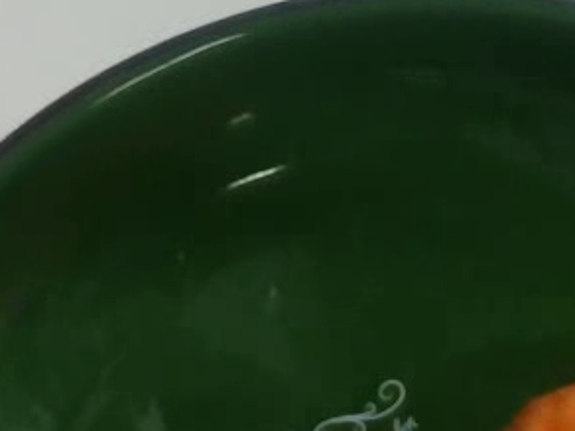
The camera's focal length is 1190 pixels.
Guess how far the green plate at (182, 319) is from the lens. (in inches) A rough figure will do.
about 10 inches
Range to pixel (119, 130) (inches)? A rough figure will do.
about 10 inches
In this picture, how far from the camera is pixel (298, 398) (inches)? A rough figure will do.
about 9 inches
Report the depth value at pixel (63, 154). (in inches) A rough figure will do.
about 10 inches
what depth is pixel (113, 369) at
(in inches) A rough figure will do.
about 10 inches
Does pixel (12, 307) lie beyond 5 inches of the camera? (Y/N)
Y
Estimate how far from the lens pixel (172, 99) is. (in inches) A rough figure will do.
about 10 inches
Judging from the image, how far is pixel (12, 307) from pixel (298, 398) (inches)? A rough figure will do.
about 2 inches
